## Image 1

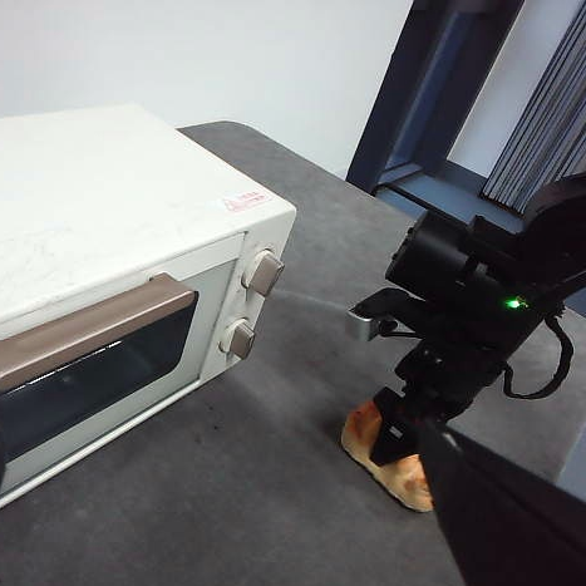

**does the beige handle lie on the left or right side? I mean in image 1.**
left

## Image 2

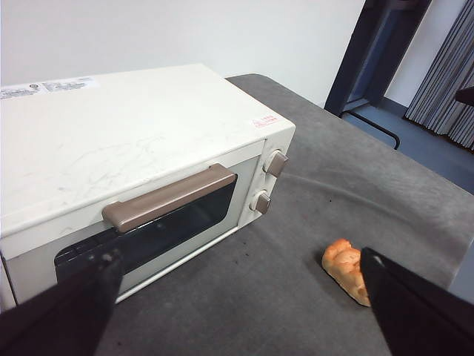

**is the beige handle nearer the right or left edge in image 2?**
left

